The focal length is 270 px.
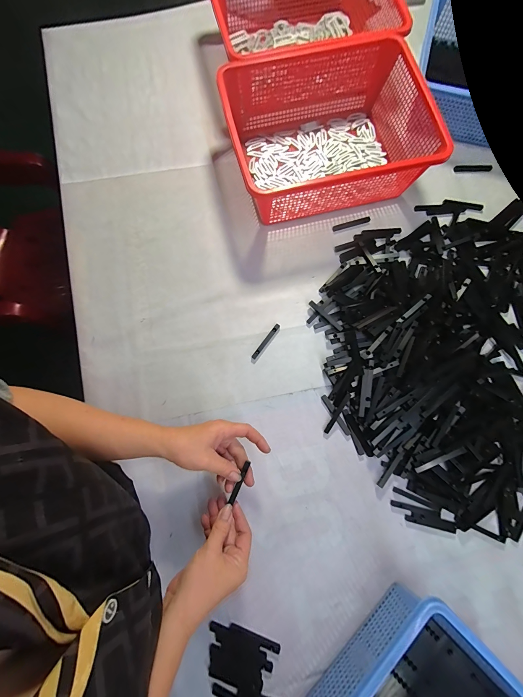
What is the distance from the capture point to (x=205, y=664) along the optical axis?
39.2cm

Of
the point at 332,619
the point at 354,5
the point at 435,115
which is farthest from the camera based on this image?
the point at 354,5

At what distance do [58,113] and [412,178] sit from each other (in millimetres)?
791

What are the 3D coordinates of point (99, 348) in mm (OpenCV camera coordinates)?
(-287, 0, 485)

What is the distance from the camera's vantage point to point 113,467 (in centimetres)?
36.6

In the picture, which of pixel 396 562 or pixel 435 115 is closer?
pixel 396 562

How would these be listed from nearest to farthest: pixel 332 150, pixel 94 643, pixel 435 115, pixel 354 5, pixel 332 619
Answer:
pixel 94 643 → pixel 332 619 → pixel 435 115 → pixel 332 150 → pixel 354 5

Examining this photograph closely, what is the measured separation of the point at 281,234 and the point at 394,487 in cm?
49.9

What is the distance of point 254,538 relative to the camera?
1.396 feet

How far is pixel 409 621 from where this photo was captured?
0.33 meters

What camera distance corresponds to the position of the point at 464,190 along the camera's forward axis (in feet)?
1.89

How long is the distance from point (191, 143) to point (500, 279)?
0.70m

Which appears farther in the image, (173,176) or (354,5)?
(354,5)

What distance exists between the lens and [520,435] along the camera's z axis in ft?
1.47

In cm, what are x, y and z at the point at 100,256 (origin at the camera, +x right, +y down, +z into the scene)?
(-30.9, -17.7, 52.3)

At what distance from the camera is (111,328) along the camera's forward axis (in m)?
0.49

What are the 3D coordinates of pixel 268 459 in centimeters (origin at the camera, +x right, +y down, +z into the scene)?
(1.1, 18.4, 45.1)

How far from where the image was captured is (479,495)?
1.428 feet

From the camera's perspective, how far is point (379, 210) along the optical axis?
1.848 feet

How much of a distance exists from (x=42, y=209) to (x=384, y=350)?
116.0 cm

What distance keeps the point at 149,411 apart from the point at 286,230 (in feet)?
1.40

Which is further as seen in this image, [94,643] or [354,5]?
[354,5]

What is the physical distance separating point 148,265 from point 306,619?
64.0cm
